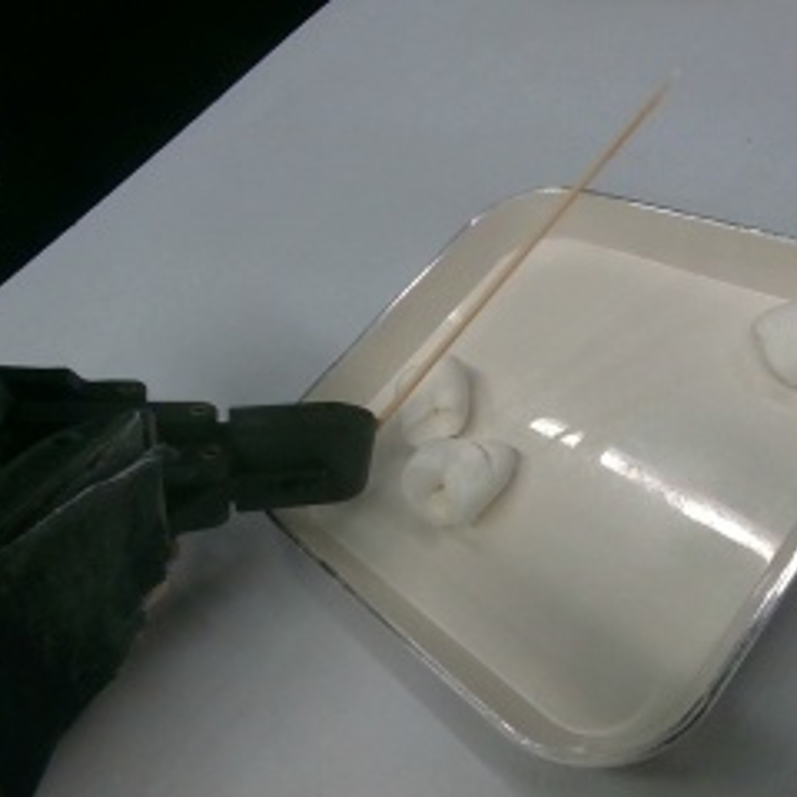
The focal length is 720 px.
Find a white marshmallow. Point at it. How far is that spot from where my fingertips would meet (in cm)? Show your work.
Where the fingertips would meet: at (497, 453), depth ≈ 11.2 cm
White marshmallow: at (459, 473), depth ≈ 20.5 cm
Ahead = object depth − fingertip depth = 20.5 − 11.2 = 9.3 cm
Right of the fingertips ≈ -0.3 cm
Down from the fingertips ≈ 1.2 cm
Distance = √(ahead² + right² + down²) = √(9.3² + (-0.3)² + 1.2²) = 9.4 cm
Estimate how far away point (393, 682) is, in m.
0.189
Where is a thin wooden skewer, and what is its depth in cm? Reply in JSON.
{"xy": [659, 94], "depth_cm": 29.1}
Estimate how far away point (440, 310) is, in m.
0.257
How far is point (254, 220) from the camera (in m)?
0.361
